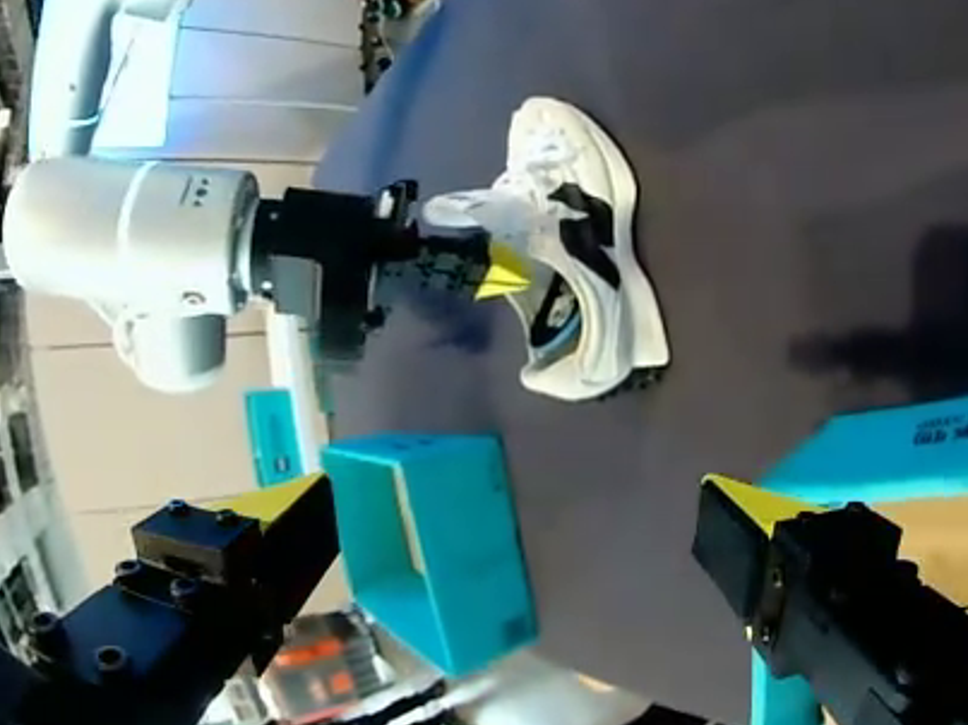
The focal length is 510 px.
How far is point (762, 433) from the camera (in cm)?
35.3
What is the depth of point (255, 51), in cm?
222.1
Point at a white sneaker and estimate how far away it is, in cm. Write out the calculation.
Position in the image: (560, 202)
Edge pixels: (507, 160), (635, 372)
Size in the image = sqrt((635 - 507)^2 + (372 - 160)^2) = 248 px
Physical size ≈ 20.9 cm
Distance = focal length * physical size / size in the image = 510 * 20.9 / 248 = 43.0 cm
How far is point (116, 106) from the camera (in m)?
1.450
